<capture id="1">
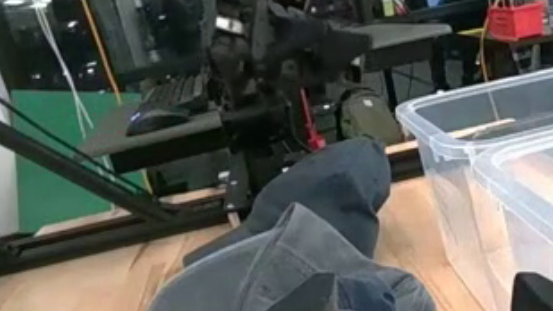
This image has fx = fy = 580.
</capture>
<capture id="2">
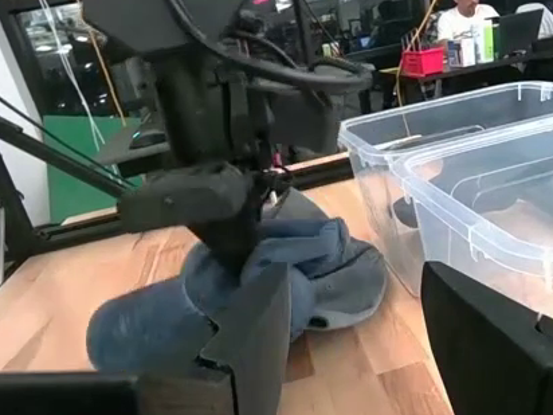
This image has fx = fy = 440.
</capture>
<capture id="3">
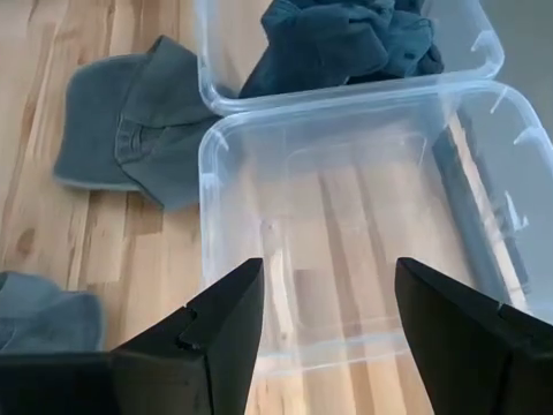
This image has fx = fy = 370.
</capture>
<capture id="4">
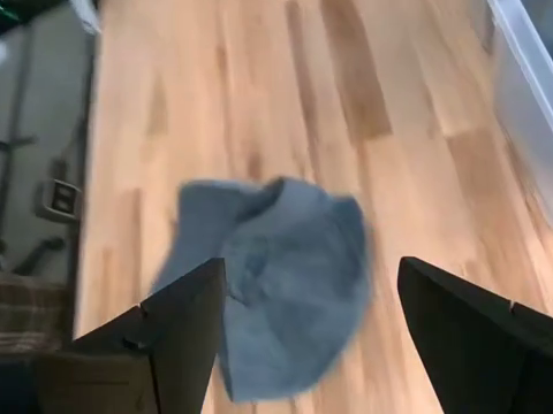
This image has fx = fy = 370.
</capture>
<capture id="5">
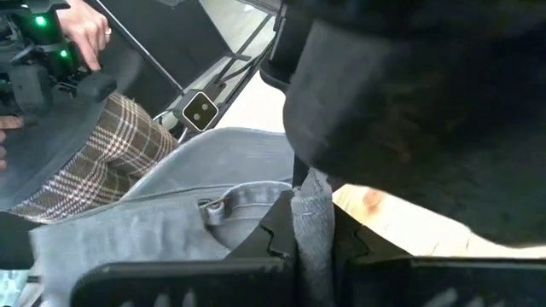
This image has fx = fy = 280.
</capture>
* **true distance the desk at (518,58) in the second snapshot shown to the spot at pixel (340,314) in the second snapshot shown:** 2.53m
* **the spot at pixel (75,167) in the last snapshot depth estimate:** 0.76m
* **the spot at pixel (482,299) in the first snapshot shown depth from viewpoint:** 0.42m
